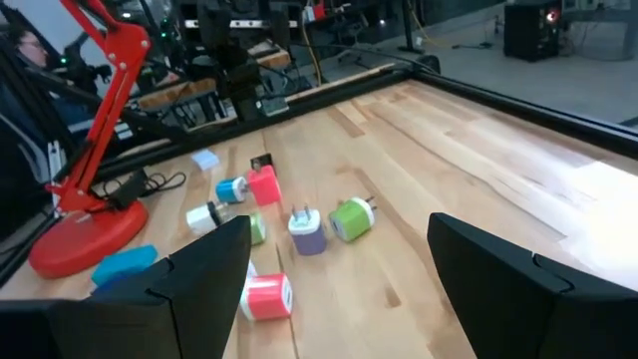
the red-and-white charger cube distance (gripper tips): 17.7 centimeters
